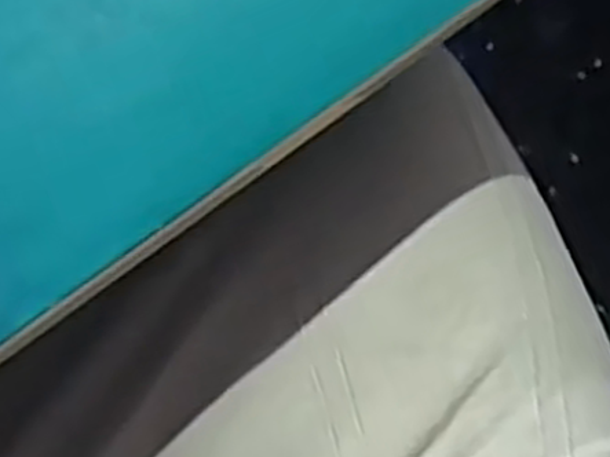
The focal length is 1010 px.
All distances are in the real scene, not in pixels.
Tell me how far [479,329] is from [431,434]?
5.0 centimetres

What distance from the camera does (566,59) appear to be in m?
0.773

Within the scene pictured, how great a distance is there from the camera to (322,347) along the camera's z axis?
1.505ft

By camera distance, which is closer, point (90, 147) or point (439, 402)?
point (90, 147)

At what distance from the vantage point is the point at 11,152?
338 mm

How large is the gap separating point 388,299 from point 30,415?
17.3cm

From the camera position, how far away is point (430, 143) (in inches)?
19.35

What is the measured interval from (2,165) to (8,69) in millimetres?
35

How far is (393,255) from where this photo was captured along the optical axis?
470 millimetres

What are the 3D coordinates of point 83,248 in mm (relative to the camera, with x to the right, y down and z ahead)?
(-76, 7, 339)

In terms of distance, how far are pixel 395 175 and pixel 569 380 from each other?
0.117m

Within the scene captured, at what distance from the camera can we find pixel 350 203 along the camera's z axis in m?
0.471

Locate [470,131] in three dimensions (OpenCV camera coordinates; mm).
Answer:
(78, -47, 505)

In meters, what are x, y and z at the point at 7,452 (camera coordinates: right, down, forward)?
(-0.137, 0.104, 0.454)

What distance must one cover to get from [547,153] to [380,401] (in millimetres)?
371

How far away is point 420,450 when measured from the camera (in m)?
0.438

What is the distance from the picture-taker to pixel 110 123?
34.6 cm

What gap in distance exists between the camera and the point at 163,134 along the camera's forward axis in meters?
0.351

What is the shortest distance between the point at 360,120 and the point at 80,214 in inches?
6.82

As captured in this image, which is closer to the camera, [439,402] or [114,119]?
[114,119]
